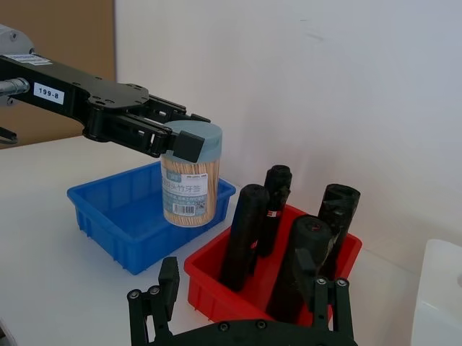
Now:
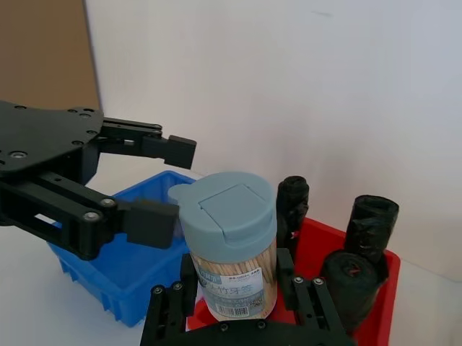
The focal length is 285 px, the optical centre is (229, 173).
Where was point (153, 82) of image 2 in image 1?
[167, 80]
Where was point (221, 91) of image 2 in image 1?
[227, 94]
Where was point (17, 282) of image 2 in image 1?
[40, 233]
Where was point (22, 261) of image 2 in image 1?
[44, 218]
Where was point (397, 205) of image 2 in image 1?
[359, 193]
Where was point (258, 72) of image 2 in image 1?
[260, 80]
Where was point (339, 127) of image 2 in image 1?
[324, 132]
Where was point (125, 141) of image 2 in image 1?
[159, 112]
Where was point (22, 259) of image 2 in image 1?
[43, 216]
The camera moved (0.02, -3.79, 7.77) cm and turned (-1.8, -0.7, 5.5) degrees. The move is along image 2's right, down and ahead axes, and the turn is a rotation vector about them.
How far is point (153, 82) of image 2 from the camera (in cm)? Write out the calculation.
Same point in image 1: (167, 80)
Lens distortion: small
Corrected for the turn = (167, 80) rotated by (1.8, 0.7, -5.5) degrees = (161, 77)
Disparity in x = 161 - 153 = 8 px, too small to triangulate
Estimated depth ≈ 65.4 cm
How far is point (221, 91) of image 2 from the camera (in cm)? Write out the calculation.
Same point in image 1: (227, 94)
Lens distortion: small
Corrected for the turn = (227, 94) rotated by (1.8, 0.7, -5.5) degrees = (222, 85)
Disparity in y = 85 - 91 = -6 px, too small to triangulate
Estimated depth ≈ 55.9 cm
